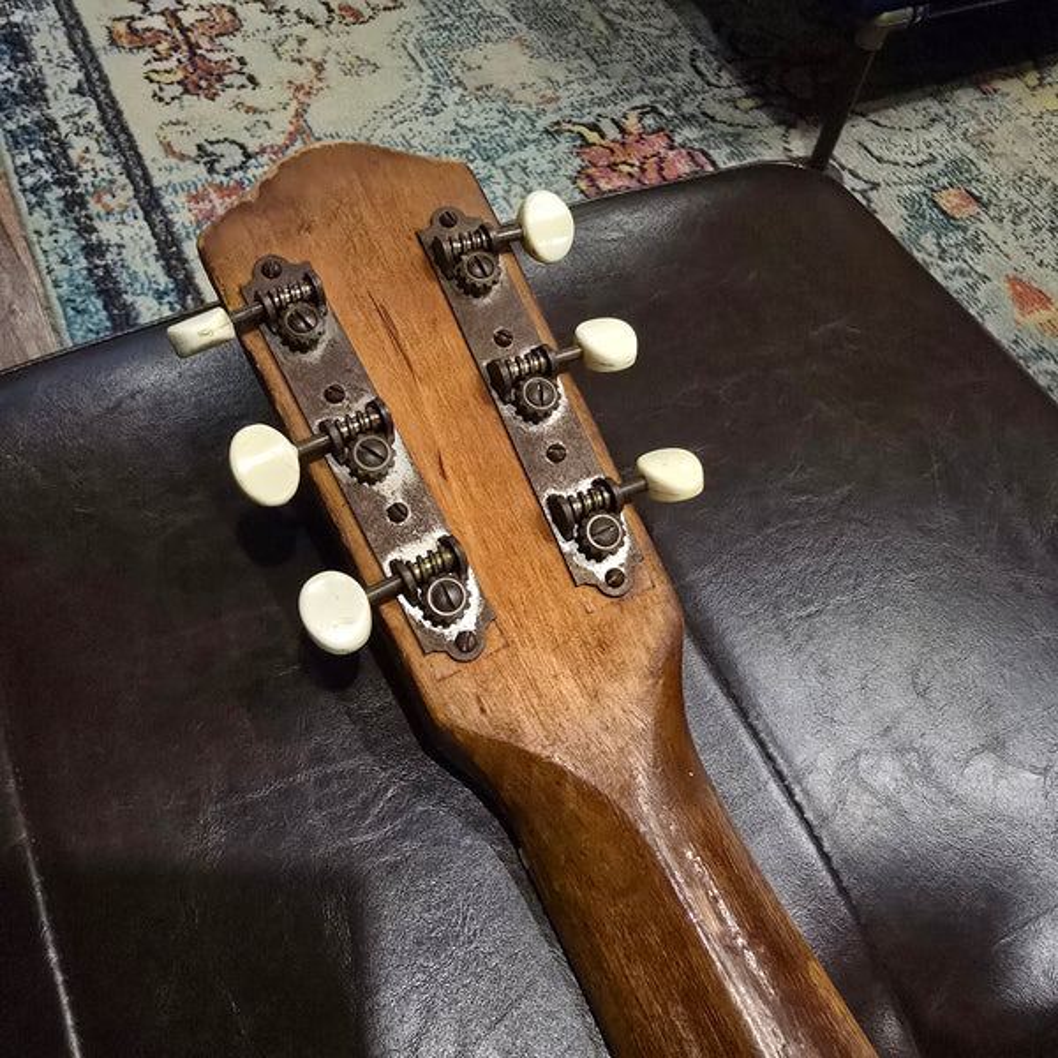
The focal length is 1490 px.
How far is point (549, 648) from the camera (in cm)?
32.5
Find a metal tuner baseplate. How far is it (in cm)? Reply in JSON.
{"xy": [362, 448], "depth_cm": 32.4}
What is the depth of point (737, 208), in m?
0.430
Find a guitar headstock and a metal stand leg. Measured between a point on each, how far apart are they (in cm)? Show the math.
Guitar headstock: pixel (432, 409), depth ≈ 33.5 cm
Metal stand leg: pixel (857, 80), depth ≈ 55.5 cm
Offset across the image ≈ 20.2 cm
Depth offset = 55.5 - 33.5 = 22.0 cm
Distance = √(offset across the image² + depth offset²) = √(20.2² + 22.0²) = 29.9 cm
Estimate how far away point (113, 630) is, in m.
0.352
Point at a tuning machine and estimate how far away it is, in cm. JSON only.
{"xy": [406, 581], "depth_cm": 31.8}
